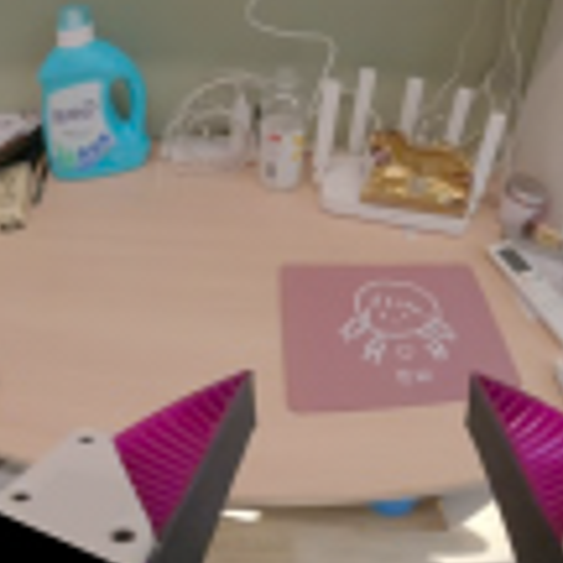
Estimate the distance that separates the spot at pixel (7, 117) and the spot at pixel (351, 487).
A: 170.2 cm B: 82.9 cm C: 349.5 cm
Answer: B: 82.9 cm
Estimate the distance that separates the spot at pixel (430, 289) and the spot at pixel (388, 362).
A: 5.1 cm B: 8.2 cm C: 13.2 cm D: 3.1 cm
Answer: C: 13.2 cm
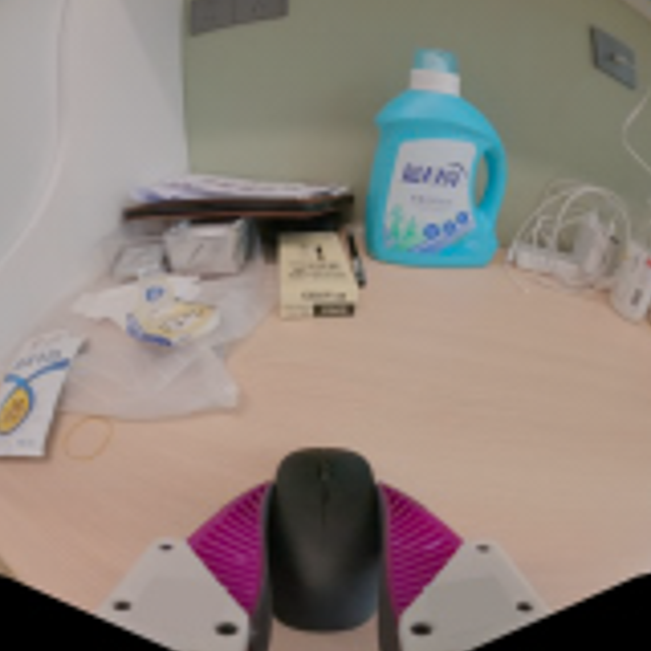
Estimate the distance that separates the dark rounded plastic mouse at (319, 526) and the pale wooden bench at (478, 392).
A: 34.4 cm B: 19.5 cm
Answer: B: 19.5 cm
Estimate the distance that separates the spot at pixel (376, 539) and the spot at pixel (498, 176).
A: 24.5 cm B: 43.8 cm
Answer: B: 43.8 cm
